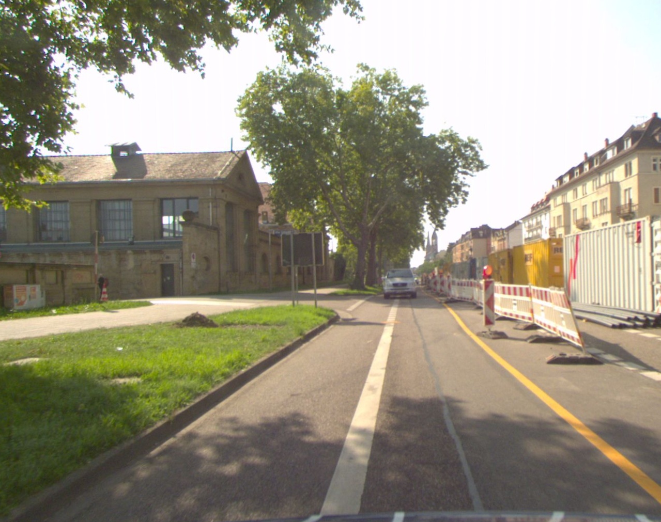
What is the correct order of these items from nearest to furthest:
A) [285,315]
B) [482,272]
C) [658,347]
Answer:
[658,347]
[285,315]
[482,272]

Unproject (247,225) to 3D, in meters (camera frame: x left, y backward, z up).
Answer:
(6.63, -41.52, 2.93)

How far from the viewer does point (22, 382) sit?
23.6 feet

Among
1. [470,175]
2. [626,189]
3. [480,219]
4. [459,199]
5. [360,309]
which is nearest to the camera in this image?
[480,219]

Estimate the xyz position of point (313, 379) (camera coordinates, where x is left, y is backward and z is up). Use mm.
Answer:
(216, -7591, -1900)

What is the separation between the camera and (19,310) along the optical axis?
16781 mm

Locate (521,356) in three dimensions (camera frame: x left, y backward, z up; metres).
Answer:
(-3.61, -8.30, -1.79)

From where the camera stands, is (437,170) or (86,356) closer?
(86,356)

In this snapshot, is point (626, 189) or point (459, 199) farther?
point (626, 189)

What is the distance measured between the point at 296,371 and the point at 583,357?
15.8 ft

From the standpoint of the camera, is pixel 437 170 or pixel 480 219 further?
pixel 437 170

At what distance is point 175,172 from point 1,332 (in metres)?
24.9

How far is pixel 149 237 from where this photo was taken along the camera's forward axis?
116 ft

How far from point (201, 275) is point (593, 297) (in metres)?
24.1

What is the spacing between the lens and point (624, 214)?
52606mm

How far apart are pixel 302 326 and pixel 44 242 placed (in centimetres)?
3016

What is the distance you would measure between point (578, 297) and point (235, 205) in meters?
28.7

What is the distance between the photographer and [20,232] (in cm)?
3673

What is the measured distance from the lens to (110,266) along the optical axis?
31251 mm

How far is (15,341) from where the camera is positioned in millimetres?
11503

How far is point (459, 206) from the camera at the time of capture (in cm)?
4836

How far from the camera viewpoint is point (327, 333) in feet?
43.3

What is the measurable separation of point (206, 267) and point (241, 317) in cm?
1840
